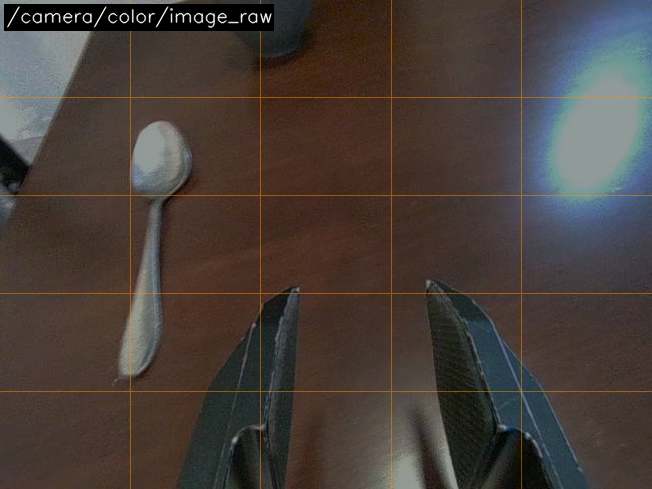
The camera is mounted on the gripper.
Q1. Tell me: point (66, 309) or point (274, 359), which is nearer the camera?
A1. point (274, 359)

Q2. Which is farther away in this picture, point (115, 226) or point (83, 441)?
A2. point (115, 226)

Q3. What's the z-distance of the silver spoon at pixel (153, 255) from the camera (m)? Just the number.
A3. 0.219

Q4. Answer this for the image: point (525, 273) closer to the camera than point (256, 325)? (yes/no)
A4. No.

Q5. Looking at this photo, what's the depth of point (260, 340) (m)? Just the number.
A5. 0.084

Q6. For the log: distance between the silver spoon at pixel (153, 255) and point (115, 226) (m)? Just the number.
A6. 0.042

